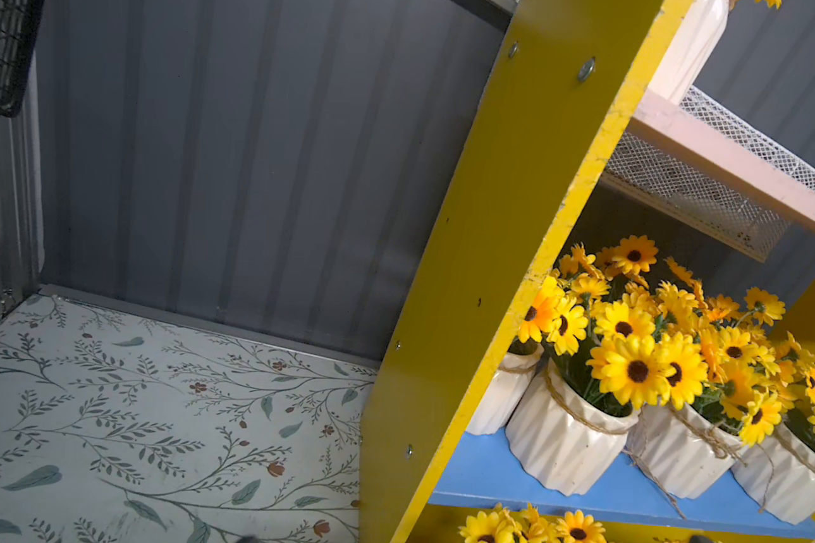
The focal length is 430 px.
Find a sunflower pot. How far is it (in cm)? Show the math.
Position in the image: (566, 438)
Endpoints: (517, 407), (612, 460)
Apparent size = sqrt((612 - 517)^2 + (460 - 407)^2) = 109 px
Actual size ≈ 8.5 cm
Distance from the camera = focal length * actual size / apparent size = 430 * 8.5 / 109 = 33.5 cm
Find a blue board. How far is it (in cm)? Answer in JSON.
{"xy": [485, 478], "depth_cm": 33.3}
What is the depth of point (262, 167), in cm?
49.1
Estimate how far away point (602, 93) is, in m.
0.20
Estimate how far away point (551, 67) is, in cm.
24.9
